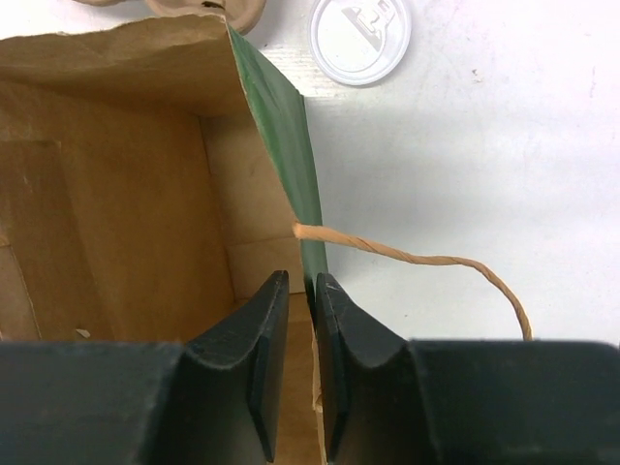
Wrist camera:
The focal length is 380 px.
From where the camera sits, does the point at column 364, row 329 lie nearer than the point at column 541, row 201?
(1) No
(2) Yes
2

the depth at the point at column 95, row 20?
(1) 183 mm
(2) 368 mm
2

From the camera's point of view, which is nearer: the point at column 34, row 184 or the point at column 267, row 349?
(1) the point at column 267, row 349
(2) the point at column 34, row 184
1

The point at column 219, row 32 or the point at column 604, row 264: which one is farther away from the camera?
(1) the point at column 219, row 32
(2) the point at column 604, row 264
2

From the point at column 541, row 201, how far is the point at column 364, row 329?
(1) 372 mm
(2) 212 mm
1

Between the point at column 219, row 32 and the point at column 267, row 349, how far is it?
(1) 137 mm
(2) 220 mm
(3) 86 mm
1

